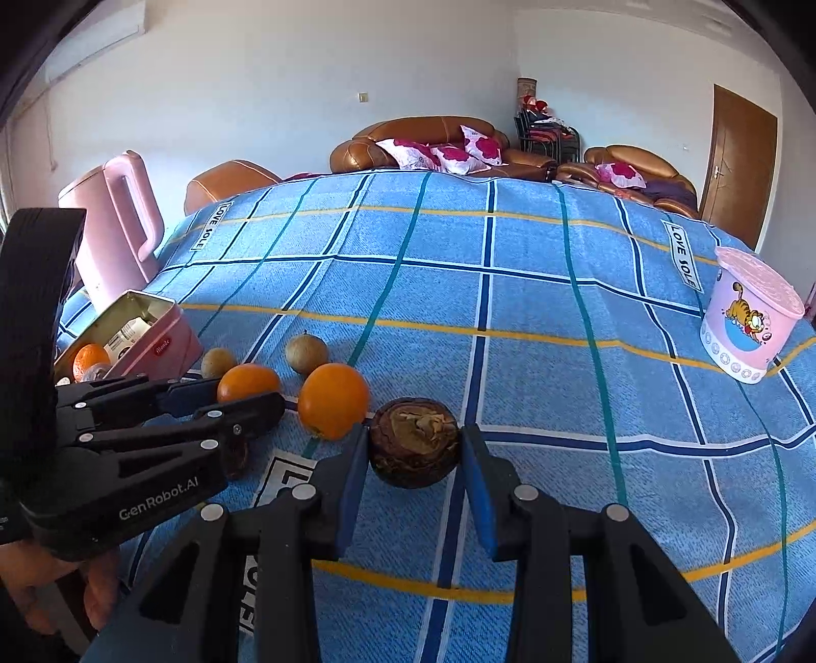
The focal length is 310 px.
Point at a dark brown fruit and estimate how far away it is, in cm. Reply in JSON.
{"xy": [414, 433], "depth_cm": 11.0}
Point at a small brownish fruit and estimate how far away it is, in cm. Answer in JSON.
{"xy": [307, 351], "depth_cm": 17.8}
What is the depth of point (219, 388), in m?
0.150
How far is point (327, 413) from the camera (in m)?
0.140
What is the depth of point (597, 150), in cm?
252.6
